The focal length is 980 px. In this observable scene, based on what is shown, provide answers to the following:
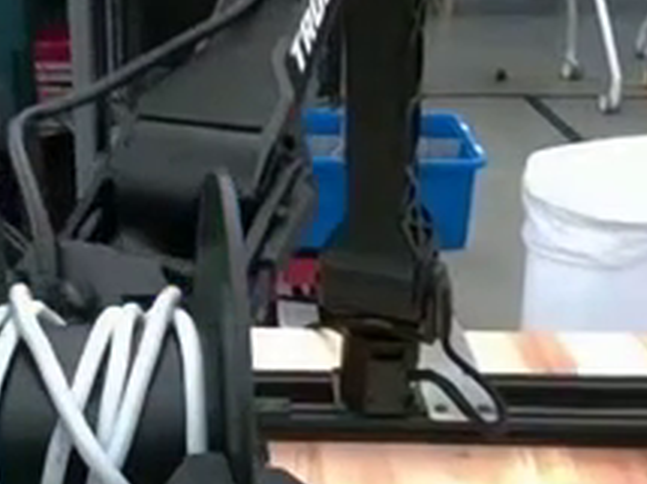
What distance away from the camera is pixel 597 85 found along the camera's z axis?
493.8 centimetres

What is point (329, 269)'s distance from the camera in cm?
67.1

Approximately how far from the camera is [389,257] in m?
0.66

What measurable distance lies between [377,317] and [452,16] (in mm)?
5178

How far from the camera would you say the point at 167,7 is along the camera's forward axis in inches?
133.47

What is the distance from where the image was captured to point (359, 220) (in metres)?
0.65

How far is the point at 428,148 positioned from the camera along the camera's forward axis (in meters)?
2.17

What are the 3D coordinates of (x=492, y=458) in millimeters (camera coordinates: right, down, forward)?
(116, 155, 709)

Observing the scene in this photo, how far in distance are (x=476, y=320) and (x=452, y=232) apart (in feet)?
1.56

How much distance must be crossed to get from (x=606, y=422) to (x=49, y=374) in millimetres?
668

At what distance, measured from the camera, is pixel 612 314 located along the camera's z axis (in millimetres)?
1820

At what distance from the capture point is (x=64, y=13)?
105.98 inches

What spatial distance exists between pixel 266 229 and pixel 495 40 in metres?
5.30

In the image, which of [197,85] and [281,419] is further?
[281,419]

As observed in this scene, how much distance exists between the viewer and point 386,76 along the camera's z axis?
595 millimetres

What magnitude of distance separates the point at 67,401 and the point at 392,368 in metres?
0.61

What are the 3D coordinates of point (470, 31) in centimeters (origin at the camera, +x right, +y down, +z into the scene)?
(74.6, -110.3, 553.6)

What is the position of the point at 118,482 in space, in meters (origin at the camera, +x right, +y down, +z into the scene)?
(-0.025, 0.029, 0.113)

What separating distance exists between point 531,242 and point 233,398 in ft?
5.94
